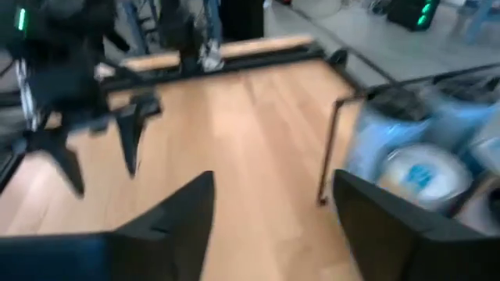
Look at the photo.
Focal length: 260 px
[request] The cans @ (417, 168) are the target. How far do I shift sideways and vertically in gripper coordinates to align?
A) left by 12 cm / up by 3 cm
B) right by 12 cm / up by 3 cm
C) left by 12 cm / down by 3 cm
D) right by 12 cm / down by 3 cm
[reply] D)
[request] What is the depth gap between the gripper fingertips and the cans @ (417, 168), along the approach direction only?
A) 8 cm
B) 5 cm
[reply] A)
